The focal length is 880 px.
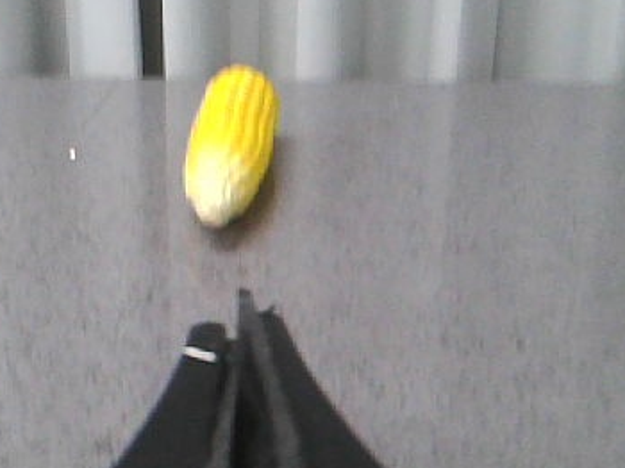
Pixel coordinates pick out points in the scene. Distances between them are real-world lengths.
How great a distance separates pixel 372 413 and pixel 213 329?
21.6cm

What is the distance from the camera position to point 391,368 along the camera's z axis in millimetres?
342

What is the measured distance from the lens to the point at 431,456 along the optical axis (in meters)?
0.298

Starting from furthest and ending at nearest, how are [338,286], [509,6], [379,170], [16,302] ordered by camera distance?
[509,6], [379,170], [338,286], [16,302]

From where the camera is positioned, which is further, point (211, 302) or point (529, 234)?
point (529, 234)

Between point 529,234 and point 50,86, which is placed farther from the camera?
point 50,86

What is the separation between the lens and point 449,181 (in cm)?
52.4

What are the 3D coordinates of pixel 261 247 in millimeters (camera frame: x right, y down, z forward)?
(-25, 7, 432)

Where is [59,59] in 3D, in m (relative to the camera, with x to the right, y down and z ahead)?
(-0.227, -0.156, 0.764)

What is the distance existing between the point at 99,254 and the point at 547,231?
0.740ft

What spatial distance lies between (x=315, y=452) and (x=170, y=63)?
0.691m

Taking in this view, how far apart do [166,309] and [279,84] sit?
37.9 cm

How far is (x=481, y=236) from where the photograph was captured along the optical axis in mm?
454

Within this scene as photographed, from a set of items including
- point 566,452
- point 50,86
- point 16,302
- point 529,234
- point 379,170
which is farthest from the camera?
point 50,86

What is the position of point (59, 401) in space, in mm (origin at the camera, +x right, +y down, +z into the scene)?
(-90, 59, 314)

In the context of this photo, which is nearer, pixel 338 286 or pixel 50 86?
pixel 338 286

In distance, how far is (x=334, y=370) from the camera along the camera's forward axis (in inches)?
13.33

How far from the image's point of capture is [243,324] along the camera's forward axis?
4.37 inches

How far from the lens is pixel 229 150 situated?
44.6cm

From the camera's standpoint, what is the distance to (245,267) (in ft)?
1.357

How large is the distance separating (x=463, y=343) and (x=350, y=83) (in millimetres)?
405

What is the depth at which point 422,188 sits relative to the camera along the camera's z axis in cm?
51.1

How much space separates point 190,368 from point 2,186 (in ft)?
1.408
